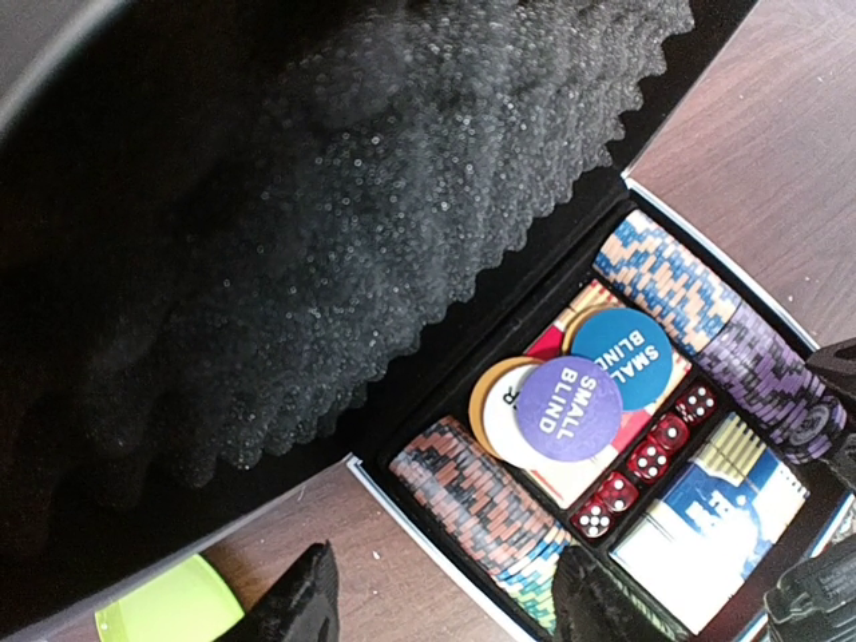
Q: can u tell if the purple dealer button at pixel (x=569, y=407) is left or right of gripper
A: right
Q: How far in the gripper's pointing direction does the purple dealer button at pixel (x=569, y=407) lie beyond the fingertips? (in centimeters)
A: about 9.5 cm
